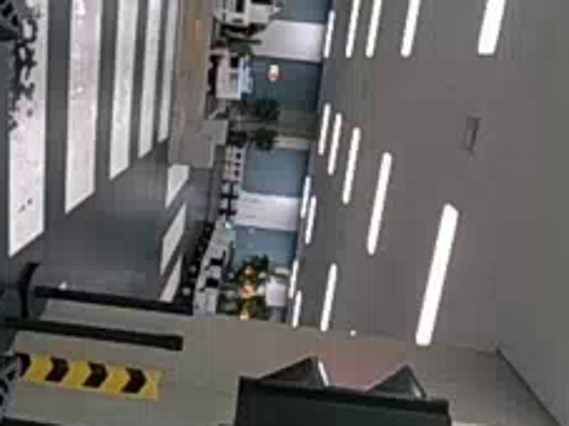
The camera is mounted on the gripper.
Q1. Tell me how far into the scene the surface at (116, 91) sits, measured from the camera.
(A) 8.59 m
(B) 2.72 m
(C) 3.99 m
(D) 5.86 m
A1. C

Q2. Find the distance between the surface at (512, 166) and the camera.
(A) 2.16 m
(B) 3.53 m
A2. B

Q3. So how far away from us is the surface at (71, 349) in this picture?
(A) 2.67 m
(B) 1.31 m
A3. A

